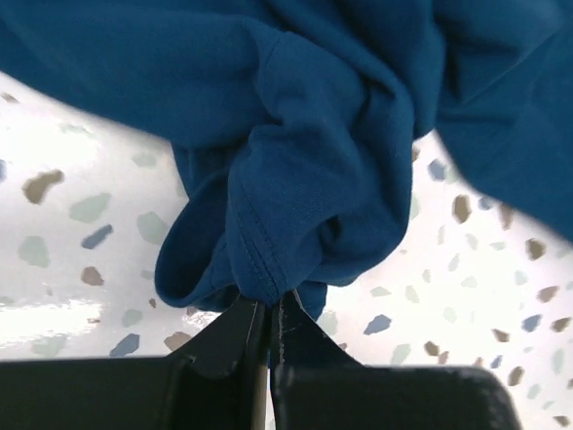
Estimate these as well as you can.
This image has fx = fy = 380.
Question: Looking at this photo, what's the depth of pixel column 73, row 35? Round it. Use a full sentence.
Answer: Pixel column 73, row 35 is at a depth of 17 centimeters.

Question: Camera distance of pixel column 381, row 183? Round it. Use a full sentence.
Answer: From where the picture was taken, pixel column 381, row 183 is about 18 centimeters away.

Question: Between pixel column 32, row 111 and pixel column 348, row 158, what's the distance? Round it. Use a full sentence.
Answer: A straight line from pixel column 32, row 111 to pixel column 348, row 158 would be 15 centimeters long.

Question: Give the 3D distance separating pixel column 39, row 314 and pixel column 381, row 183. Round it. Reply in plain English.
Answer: Straight-line distance, pixel column 39, row 314 to pixel column 381, row 183: 17 centimeters.

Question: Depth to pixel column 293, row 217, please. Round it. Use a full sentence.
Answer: Pixel column 293, row 217 lies at roughly 13 centimeters from the camera.

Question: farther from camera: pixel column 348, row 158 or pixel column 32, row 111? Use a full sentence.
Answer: Of the two, pixel column 348, row 158 and pixel column 32, row 111, the farther is pixel column 32, row 111.

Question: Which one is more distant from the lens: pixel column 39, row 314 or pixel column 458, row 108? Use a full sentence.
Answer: Of pixel column 39, row 314 and pixel column 458, row 108, the one sitting further away is pixel column 458, row 108.

